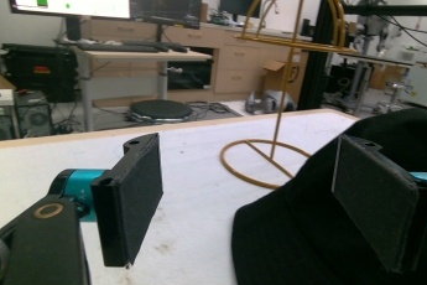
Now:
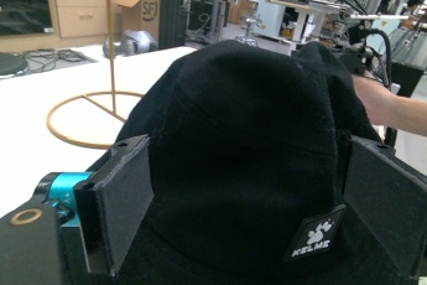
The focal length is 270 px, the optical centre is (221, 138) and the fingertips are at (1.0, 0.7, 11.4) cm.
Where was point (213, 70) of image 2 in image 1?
[401, 132]
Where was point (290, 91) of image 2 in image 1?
out of view
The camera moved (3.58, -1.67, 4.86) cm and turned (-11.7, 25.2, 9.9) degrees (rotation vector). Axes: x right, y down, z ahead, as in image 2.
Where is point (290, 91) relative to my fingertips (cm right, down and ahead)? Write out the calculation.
Same point in image 1: out of view, so can't triangulate
Estimated depth ≈ 14.6 cm
Right of the camera = (x − centre x) × depth ÷ focal length = (290 − 221) × 14.6 ÷ 270 = 3.7 cm
Down from the camera = (y − centre y) × depth ÷ focal length = (91 − 138) × 14.6 ÷ 270 = -2.5 cm
From the fingertips = (right, down, depth) − fingertips = (3.7, -2.5, 14.6) − (1.0, 0.7, 11.4) = (2.7, -3.2, 3.2) cm
If I closed now, would that point be between the fingertips? no
